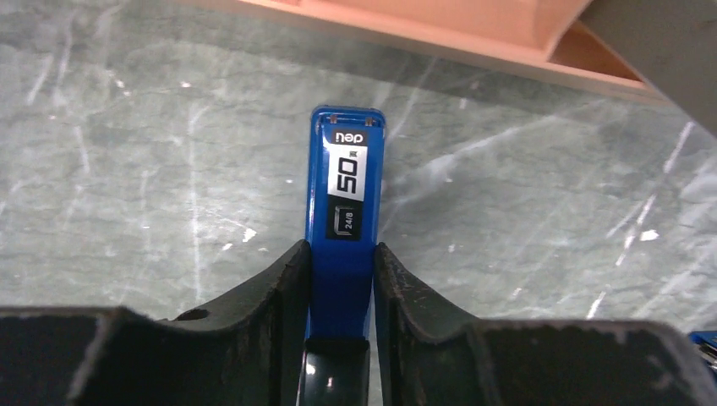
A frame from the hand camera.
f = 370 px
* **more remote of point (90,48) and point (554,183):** point (554,183)
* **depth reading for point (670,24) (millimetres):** 107
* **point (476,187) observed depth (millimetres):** 175
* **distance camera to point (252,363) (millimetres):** 62
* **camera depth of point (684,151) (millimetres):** 175
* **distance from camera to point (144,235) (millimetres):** 174
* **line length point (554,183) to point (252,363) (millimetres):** 166
